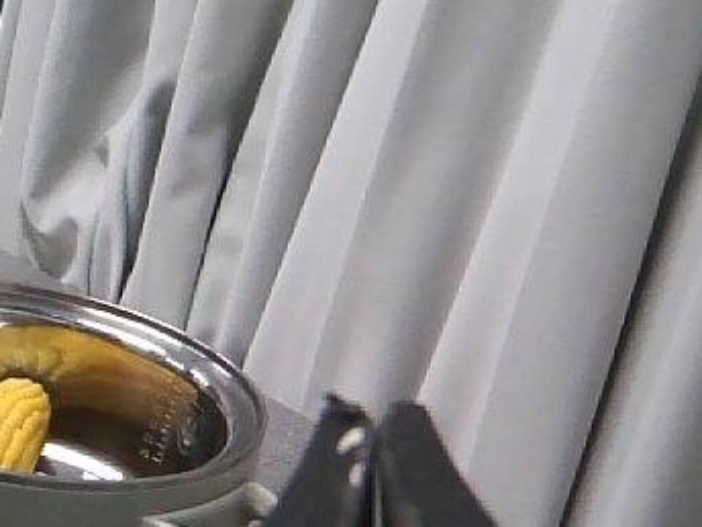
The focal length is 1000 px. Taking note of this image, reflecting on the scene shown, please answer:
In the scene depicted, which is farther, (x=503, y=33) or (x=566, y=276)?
(x=503, y=33)

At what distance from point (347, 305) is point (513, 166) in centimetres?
19.6

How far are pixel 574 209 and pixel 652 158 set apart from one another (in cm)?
6.8

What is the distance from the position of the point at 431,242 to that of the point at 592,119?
186 millimetres

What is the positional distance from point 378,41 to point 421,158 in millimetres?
109

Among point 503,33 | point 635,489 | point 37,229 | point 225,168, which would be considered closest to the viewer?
point 635,489

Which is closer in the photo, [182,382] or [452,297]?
[182,382]

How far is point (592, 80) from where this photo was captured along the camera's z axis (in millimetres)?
734

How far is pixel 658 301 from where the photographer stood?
75.4cm

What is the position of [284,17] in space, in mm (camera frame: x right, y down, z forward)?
(-66, -244, 978)

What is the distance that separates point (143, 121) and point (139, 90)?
1.53 inches

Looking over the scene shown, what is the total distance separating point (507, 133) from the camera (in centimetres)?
82.4

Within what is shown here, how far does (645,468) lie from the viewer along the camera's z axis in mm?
752

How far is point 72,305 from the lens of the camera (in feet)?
2.028

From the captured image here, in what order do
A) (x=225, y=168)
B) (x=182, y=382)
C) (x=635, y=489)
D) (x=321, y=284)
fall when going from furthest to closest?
1. (x=225, y=168)
2. (x=321, y=284)
3. (x=635, y=489)
4. (x=182, y=382)

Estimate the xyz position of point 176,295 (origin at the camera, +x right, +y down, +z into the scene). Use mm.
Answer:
(-174, 31, 1006)

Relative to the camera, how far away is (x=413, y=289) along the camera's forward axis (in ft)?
2.835

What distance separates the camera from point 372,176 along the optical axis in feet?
2.803

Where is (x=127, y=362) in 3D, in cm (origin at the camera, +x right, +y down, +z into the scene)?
(-13.4, 5.9, 61.0)

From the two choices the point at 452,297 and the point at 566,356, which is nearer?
the point at 566,356

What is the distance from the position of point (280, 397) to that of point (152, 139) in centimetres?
30.3

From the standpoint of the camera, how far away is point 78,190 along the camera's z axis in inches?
42.77

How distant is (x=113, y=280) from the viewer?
1.052 meters
